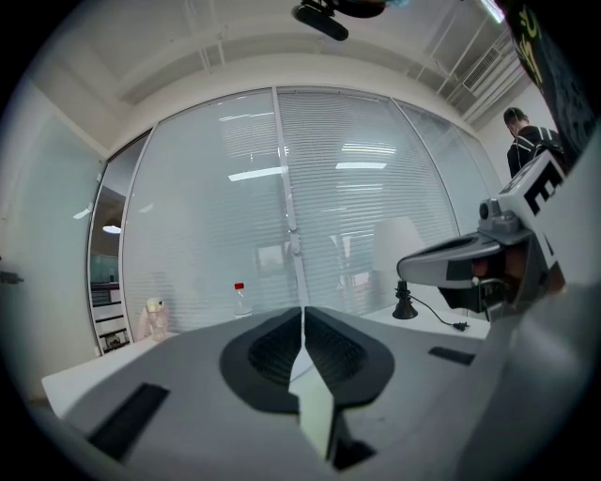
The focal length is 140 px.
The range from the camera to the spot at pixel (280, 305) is 0.547 m.
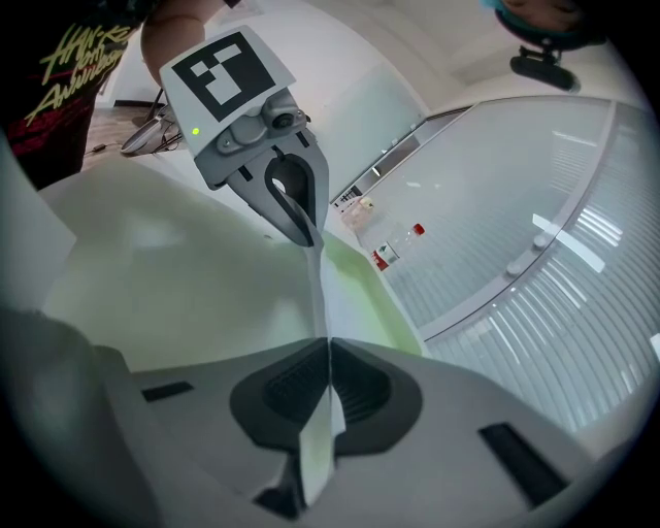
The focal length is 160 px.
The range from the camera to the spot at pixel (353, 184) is 1.735 m.
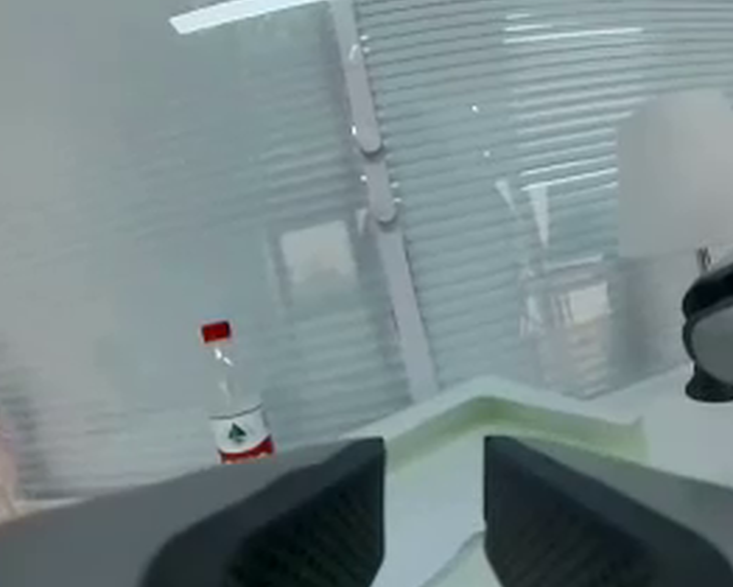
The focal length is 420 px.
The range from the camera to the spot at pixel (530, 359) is 0.574 m.
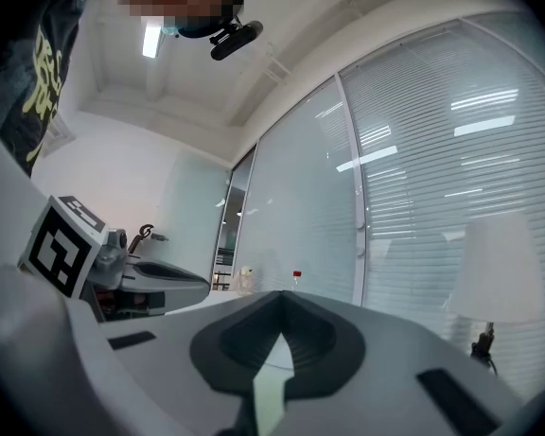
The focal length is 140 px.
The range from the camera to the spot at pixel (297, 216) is 0.758 m.
